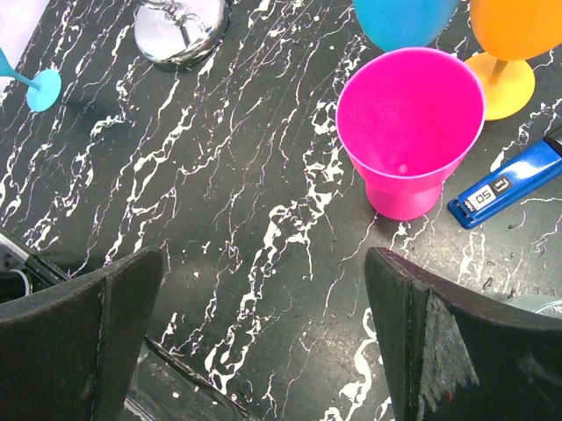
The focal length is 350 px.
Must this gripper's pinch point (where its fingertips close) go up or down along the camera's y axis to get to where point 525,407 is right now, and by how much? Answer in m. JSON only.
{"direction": "down", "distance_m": 0.018}

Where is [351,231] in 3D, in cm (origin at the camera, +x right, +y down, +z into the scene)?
(7.4, 1.8, 36.4)

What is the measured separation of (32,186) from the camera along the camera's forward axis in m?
0.534

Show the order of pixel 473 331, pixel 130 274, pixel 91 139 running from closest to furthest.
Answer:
1. pixel 473 331
2. pixel 130 274
3. pixel 91 139

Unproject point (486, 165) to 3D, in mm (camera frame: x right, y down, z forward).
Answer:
(200, -47, 334)

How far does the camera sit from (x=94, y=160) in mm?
501

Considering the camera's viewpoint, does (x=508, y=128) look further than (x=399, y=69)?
Yes

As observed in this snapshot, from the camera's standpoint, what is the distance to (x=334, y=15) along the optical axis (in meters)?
0.417

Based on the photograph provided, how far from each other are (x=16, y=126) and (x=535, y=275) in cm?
75.0

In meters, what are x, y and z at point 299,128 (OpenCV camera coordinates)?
(0.021, -0.100, 0.405)

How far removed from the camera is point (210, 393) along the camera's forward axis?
0.383 metres

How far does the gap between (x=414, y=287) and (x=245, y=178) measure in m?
0.333

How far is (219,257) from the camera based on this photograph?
1.337ft

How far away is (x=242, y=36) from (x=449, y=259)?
0.372m

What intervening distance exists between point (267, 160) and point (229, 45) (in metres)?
0.178

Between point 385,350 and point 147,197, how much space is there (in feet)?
1.323

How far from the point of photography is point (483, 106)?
0.191 m

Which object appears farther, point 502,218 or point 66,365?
point 502,218

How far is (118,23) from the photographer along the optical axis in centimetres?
53.7

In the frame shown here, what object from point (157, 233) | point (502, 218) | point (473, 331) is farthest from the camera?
point (157, 233)

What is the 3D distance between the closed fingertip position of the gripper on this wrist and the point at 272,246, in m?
0.240

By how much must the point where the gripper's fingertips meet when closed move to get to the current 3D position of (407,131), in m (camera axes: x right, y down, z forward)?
(0.109, -0.083, 0.128)

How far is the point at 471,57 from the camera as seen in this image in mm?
355

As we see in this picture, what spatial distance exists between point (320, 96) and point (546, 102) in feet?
0.733

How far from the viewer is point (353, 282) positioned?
0.354m

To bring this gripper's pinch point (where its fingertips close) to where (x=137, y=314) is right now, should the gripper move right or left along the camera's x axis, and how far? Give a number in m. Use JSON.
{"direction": "left", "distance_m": 0.043}

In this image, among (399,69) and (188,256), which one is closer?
(399,69)
